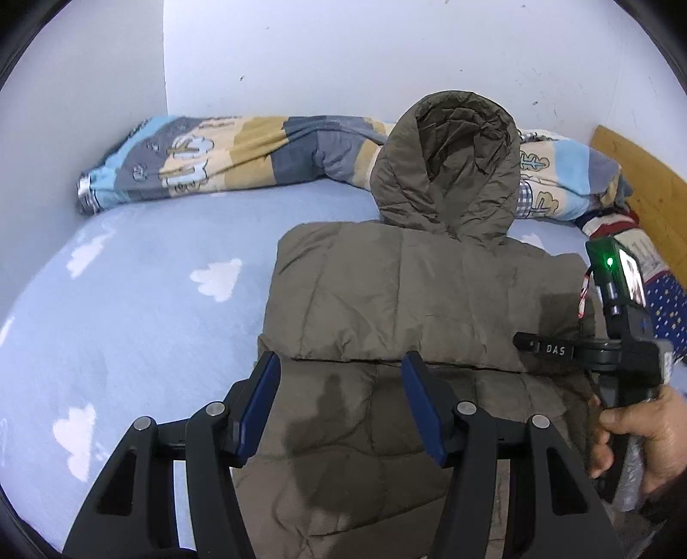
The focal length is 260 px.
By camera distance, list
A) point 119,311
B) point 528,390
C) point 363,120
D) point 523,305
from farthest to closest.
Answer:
point 363,120, point 119,311, point 523,305, point 528,390

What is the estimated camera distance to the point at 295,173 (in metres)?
0.523

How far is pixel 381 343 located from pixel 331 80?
3.094ft

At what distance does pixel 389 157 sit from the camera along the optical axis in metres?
0.358

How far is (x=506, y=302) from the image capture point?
22.8 cm

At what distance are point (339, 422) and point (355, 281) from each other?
0.395 ft

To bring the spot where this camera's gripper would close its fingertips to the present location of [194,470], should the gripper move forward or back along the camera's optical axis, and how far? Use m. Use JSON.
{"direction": "back", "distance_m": 0.084}

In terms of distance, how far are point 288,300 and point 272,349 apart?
4.5 centimetres

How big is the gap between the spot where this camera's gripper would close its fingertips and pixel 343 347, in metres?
0.073

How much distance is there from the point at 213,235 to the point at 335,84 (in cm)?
74.5

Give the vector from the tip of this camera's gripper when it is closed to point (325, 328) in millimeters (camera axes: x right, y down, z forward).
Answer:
(-13, -3, 77)

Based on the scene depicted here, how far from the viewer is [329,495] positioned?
13.7cm

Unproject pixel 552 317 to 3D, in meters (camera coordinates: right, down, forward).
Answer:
(0.221, 0.031, 0.213)

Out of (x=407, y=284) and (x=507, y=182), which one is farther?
(x=507, y=182)

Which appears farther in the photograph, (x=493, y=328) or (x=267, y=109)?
(x=267, y=109)

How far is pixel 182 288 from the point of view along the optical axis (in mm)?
310

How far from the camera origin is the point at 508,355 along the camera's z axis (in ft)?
0.656

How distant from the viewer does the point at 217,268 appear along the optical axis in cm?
34.1

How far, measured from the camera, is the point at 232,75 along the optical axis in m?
0.691

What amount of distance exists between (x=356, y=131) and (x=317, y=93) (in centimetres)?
46.8

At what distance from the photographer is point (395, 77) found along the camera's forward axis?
0.703 metres

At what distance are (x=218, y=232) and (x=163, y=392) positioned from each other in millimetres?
287

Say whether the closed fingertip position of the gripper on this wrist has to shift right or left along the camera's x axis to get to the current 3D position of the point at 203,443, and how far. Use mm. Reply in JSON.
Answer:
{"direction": "left", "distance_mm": 38}

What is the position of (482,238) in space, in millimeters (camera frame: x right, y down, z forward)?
(229, -81, 385)

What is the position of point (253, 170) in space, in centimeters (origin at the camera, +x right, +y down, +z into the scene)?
(-18.7, -24.9, 49.7)

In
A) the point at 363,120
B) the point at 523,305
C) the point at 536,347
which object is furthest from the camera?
the point at 363,120

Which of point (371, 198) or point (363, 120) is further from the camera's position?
point (363, 120)
